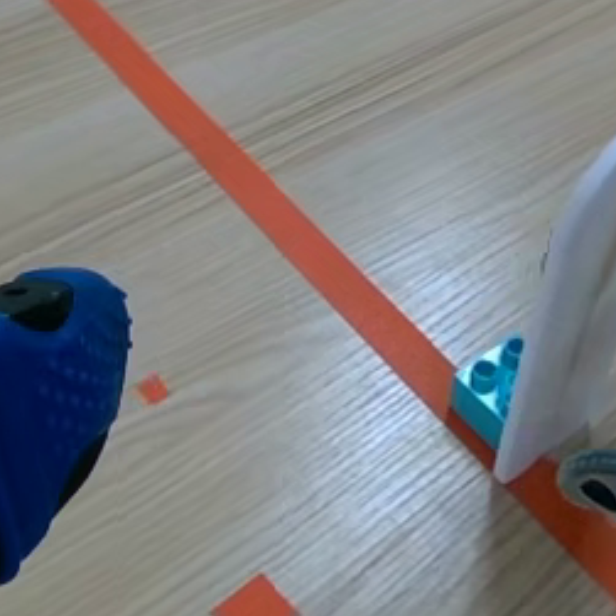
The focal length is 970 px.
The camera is 30.5 centimeters above the work surface.
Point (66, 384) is 21.6 centimeters above the work surface.
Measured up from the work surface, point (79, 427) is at 21.0 centimeters.
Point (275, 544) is 0.0 centimeters above the work surface.
